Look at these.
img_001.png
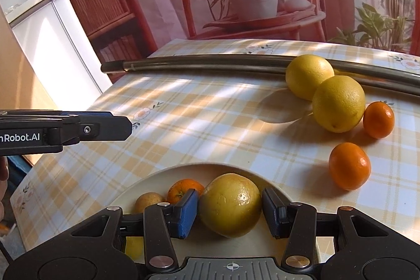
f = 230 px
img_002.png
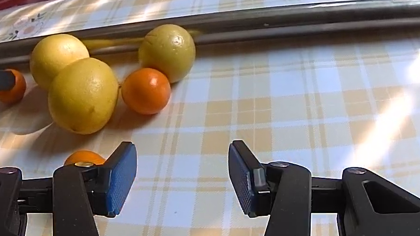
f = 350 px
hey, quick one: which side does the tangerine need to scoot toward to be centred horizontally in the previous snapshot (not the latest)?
Left
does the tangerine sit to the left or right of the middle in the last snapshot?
Left
